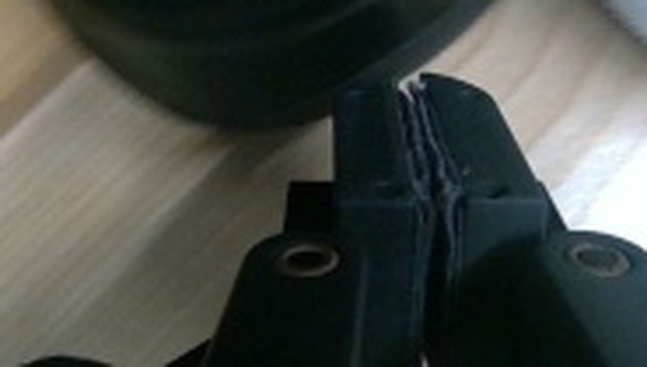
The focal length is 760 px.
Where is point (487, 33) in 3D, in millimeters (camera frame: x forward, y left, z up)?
(136, -30, 28)

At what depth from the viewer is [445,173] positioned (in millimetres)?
82

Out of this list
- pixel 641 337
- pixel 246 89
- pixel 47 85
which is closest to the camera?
pixel 641 337

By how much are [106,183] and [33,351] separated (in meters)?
0.032

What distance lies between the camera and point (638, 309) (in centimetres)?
6.7

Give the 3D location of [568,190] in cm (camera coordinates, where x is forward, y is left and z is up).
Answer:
(13.2, -4.3, -0.1)

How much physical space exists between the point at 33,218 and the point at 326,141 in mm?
55

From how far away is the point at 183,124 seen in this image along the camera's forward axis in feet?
0.456

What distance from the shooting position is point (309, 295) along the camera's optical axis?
0.229ft

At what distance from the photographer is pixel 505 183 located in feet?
0.261

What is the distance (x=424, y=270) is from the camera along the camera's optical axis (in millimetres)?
81

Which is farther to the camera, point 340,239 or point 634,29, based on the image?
point 634,29

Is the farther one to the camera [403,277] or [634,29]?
[634,29]

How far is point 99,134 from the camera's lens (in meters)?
0.140

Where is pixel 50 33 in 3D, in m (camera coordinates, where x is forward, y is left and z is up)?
(0.139, 0.050, 0.028)

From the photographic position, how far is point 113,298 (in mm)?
137

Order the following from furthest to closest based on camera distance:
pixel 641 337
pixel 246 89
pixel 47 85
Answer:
pixel 47 85 > pixel 246 89 > pixel 641 337

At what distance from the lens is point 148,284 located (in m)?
0.136

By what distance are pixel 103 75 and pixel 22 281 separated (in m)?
0.040

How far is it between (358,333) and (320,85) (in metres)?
0.063

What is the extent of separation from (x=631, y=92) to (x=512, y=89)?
2.1 cm

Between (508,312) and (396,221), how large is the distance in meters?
0.016
